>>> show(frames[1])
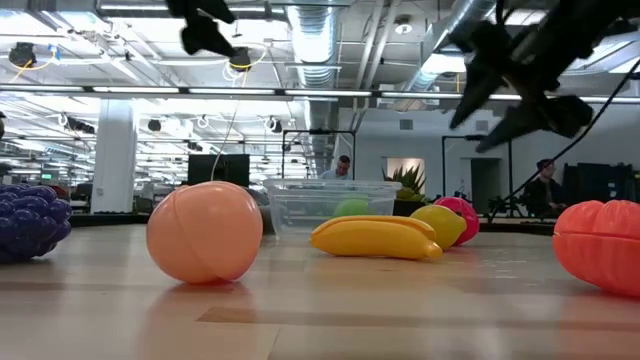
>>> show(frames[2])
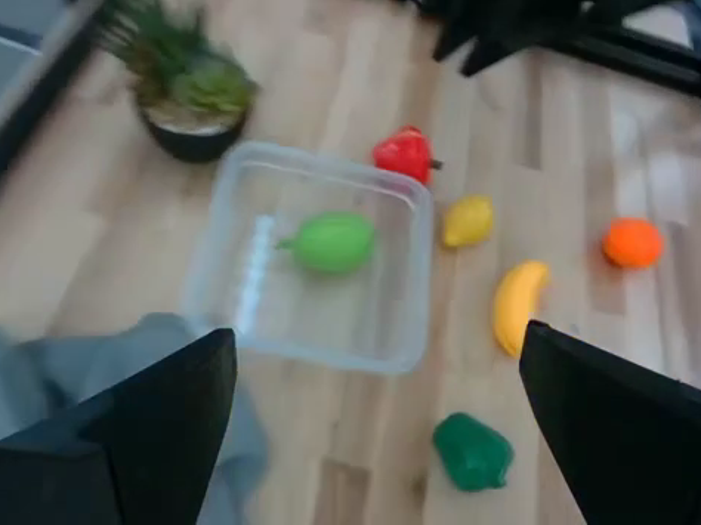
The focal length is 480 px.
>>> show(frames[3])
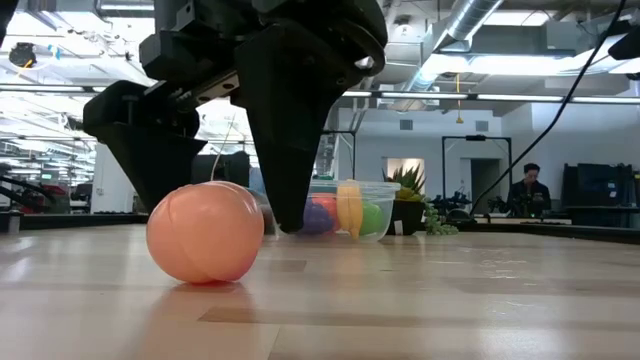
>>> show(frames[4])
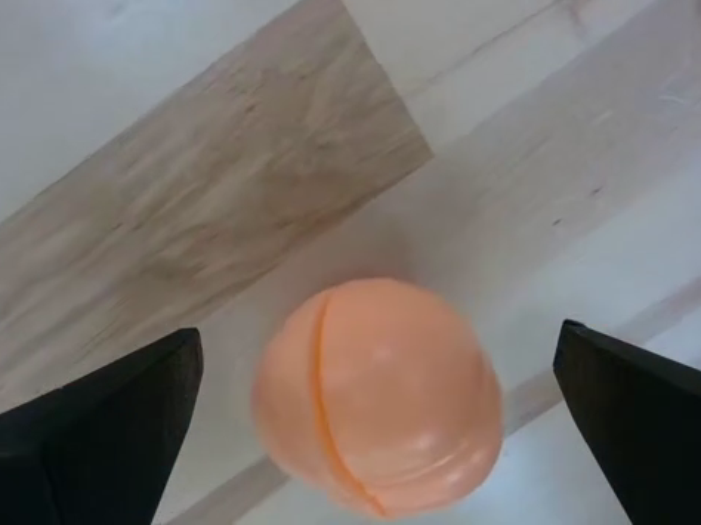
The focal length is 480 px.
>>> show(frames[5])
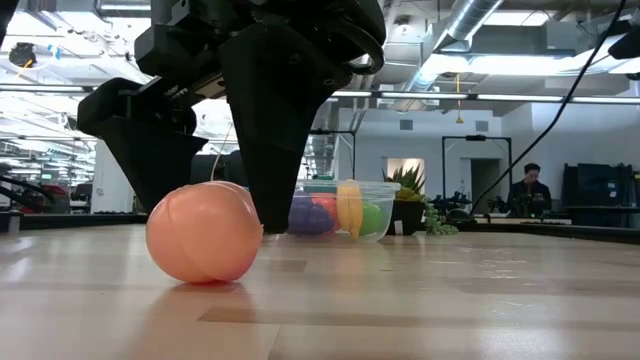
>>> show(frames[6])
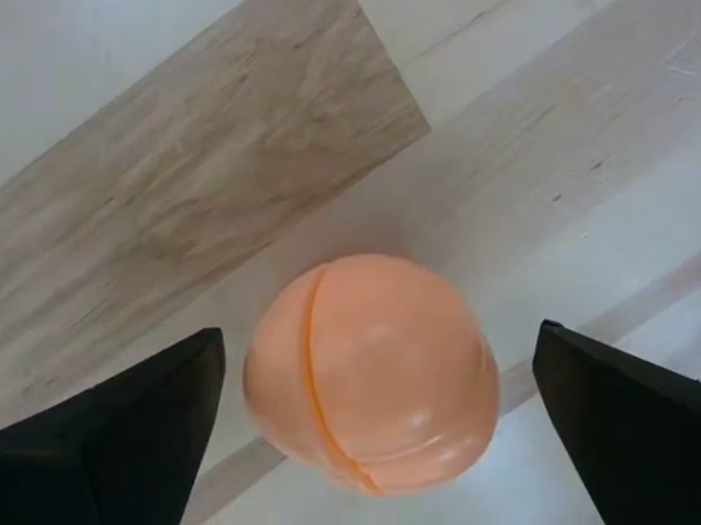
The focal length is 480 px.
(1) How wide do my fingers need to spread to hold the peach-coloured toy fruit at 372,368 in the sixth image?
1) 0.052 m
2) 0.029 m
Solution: 1) 0.052 m
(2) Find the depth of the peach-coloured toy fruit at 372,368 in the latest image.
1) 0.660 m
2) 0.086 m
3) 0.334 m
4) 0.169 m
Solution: 2) 0.086 m
